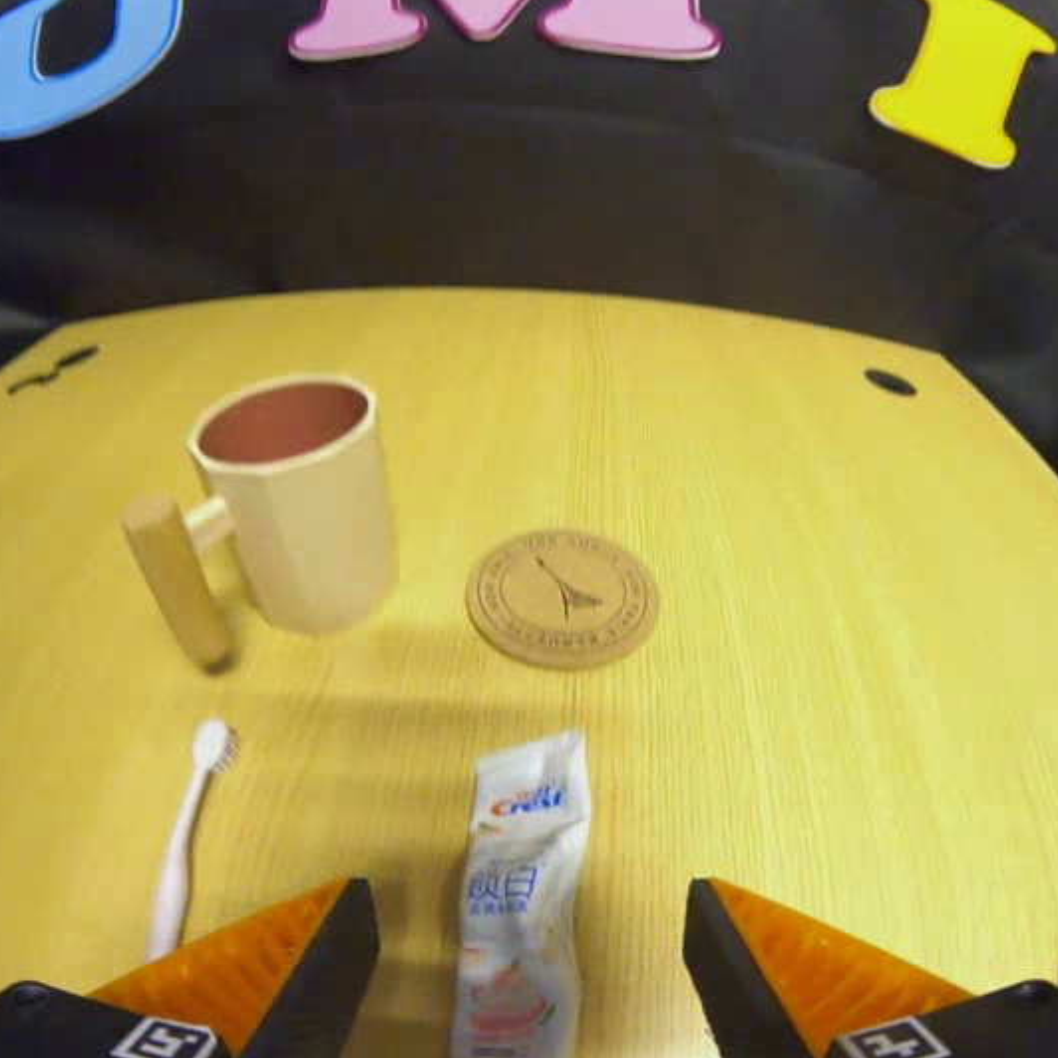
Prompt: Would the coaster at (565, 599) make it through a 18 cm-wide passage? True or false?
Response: True

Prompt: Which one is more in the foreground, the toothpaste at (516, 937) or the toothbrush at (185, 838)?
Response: The toothpaste, it seems.

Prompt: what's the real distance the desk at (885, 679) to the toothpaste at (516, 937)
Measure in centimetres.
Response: roughly 21.2 cm

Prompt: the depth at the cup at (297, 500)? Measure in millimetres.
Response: The cup at (297, 500) sits about 217 mm away.

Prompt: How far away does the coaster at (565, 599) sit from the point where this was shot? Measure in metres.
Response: Approximately 0.289 m.

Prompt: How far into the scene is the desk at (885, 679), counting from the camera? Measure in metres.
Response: Roughly 0.263 m from the viewpoint.

